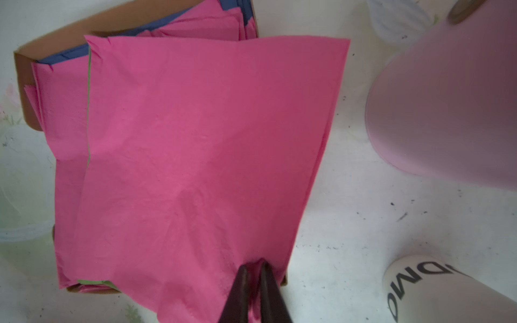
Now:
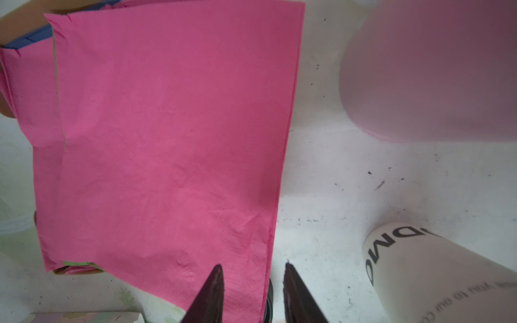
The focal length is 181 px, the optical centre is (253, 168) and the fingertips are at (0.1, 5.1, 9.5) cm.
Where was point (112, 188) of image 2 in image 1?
[135, 207]
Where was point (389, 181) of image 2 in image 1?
[412, 213]
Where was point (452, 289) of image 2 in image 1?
out of view
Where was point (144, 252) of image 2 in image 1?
[162, 275]
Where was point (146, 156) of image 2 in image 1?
[175, 178]
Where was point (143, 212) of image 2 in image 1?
[165, 232]
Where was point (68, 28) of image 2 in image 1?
[106, 50]
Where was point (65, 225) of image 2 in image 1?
[84, 241]
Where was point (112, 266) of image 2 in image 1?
[128, 287]
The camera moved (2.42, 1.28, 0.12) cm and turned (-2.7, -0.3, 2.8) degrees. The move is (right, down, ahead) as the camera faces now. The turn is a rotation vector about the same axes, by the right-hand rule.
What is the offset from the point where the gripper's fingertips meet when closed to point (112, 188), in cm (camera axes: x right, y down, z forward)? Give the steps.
Match in image 1: (135, 207)
Lens distortion: small
Without the rotation = (135, 207) rotated by (2.7, 0.3, -2.8) degrees = (139, 204)
Disparity in x = 139 − 112 = 27 px
Pixels from centre = 139 − 253 = -114 px
Depth = (focal length × move right − pixels from centre × move ahead) ÷ disparity = (181 × 2.42 − (-114) × 0.12) ÷ 27 = (438.02 − (-13.68)) ÷ 27 = 451.7 ÷ 27 = 16.7 cm
Right of the camera ≈ -13.1 cm
Down from the camera ≈ 1.7 cm
From the fingertips = (right, down, depth) − fingertips = (-13.1, 1.7, 16.7) − (0.1, 5.1, 9.5) = (-13.2, -3.4, 7.2) cm
Would the fingertips close on that exact spot? no
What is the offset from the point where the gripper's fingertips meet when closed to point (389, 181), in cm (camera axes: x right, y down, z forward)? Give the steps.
Match in image 1: (412, 213)
Lens distortion: small
Without the rotation = (412, 213) rotated by (2.7, 0.3, -2.8) degrees = (414, 196)
Disparity in x = 414 − 389 = 25 px
Pixels from centre = 414 − 253 = 161 px
Depth = (focal length × move right − pixels from centre × move ahead) ÷ disparity = (181 × 2.42 − 161 × 0.12) ÷ 25 = (438.02 − 19.32) ÷ 25 = 418.7 ÷ 25 = 16.7 cm
Right of the camera = (x − centre x) × depth ÷ focal length = (389 − 253) × 16.7 ÷ 181 = 12.5 cm
Down from the camera = (y − centre y) × depth ÷ focal length = (181 − 168) × 16.7 ÷ 181 = 1.2 cm
From the fingertips = (right, down, depth) − fingertips = (12.5, 1.2, 16.7) − (0.1, 5.1, 9.5) = (12.4, -3.9, 7.2) cm
Would the fingertips close on that exact spot? no
